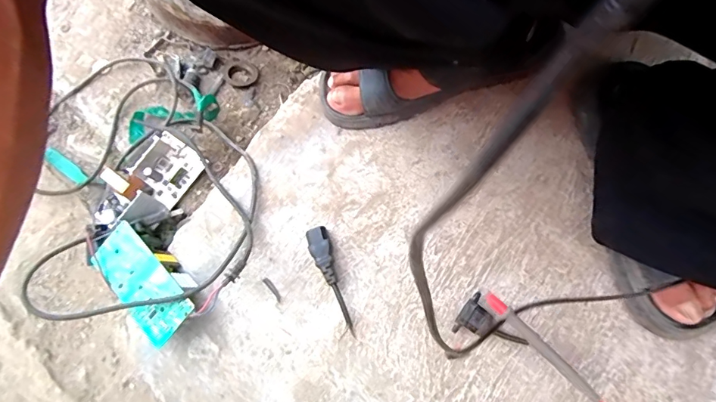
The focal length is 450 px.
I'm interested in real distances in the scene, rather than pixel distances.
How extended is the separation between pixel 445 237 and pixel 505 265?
6.9cm

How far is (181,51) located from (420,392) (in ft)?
1.883

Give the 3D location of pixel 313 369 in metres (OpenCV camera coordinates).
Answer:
(-0.046, 0.177, 0.477)

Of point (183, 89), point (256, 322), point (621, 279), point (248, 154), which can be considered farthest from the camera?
point (183, 89)

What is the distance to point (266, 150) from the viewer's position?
54.6 centimetres

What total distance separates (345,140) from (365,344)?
23.1 centimetres

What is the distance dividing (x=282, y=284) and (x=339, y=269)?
0.216 feet

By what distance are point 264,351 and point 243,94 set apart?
0.360m

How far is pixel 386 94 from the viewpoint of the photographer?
19.40 inches

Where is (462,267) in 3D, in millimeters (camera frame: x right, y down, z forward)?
(111, 71, 480)

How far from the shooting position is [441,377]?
45.6 centimetres

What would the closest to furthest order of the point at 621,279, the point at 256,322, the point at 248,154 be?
the point at 621,279 < the point at 256,322 < the point at 248,154

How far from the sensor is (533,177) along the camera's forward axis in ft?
1.637

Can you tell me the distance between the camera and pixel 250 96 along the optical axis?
650 mm

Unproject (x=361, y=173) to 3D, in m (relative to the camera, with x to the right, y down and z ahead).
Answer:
(0.004, -0.032, 0.524)

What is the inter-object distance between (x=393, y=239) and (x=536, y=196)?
0.163 metres

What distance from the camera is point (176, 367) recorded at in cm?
50.7

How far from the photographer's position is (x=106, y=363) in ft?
1.735

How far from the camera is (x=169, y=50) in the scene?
0.678 meters

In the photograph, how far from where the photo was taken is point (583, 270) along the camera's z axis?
470mm

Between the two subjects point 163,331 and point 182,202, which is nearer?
point 163,331

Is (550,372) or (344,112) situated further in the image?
(344,112)

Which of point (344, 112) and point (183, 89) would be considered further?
point (183, 89)
